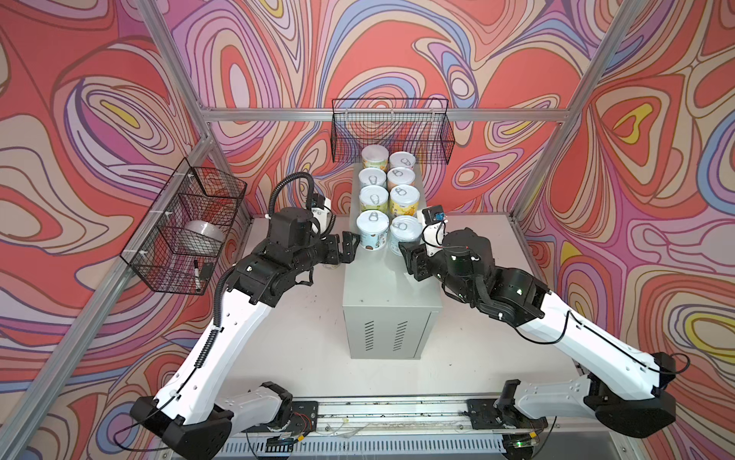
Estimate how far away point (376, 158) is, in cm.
78.2
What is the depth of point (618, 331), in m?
0.759
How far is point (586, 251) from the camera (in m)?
0.867
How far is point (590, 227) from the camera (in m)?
0.852
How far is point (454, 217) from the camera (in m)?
1.261
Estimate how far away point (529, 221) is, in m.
1.198
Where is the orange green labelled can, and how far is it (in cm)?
(374, 156), 78.6 cm
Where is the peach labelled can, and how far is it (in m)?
(396, 176), 0.763 m
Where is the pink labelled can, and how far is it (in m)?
(397, 159), 0.811 m
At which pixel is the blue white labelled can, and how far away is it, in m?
(368, 176), 0.760 m
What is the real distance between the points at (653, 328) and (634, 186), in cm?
34.8
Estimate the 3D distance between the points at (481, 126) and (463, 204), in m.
0.361
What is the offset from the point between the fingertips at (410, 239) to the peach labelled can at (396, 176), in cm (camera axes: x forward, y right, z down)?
12.0, -2.2, -17.4
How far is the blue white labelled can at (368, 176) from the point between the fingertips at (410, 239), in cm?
23.2
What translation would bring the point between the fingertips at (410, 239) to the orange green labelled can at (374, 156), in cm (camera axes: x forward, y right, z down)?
14.4, -8.2, -23.5
